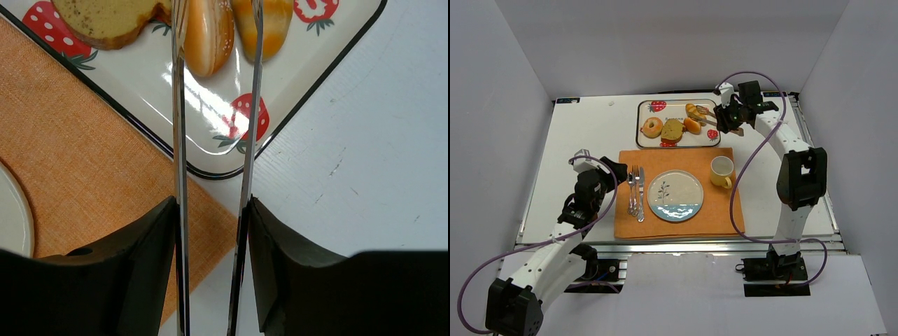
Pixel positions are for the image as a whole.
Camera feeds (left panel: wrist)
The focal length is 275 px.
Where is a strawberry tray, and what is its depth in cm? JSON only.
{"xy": [210, 175], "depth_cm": 26.5}
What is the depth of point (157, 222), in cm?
10.5
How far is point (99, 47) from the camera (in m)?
0.26
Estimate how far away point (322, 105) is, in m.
0.28
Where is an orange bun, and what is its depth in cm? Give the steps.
Pixel: (213, 31)
Opposite edges: (185, 39), (234, 39)
Size in the image = 234 - 185 = 49 px
True size ≈ 4.2 cm
Distance from the camera = focal length · true size / size in the image = 275 · 4.2 / 49 = 23.6 cm
